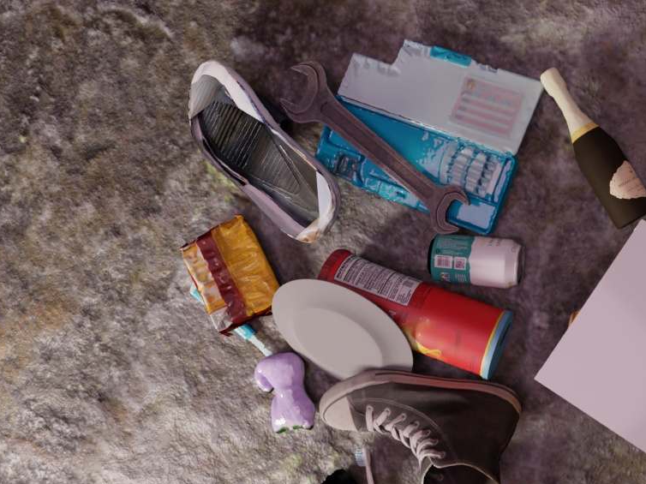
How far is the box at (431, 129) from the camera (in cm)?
88.6
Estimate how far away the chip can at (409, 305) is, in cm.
88.7
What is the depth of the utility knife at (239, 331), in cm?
99.7
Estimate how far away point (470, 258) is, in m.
0.847
